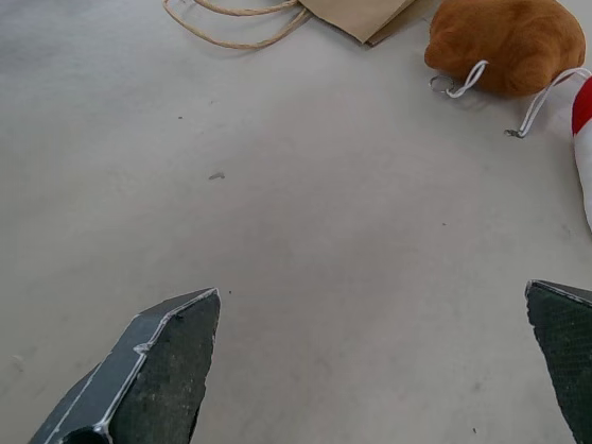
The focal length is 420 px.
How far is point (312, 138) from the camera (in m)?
0.251
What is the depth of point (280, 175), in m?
0.234
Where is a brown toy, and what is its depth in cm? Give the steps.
Location: (528, 39)
Edges: (428, 47), (585, 47)
Apparent size = 585 − 428 = 157 px
True size ≈ 9.7 cm
Distance = focal length × true size ÷ apparent size = 420 × 9.7 ÷ 157 = 25.9 cm
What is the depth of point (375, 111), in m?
0.267
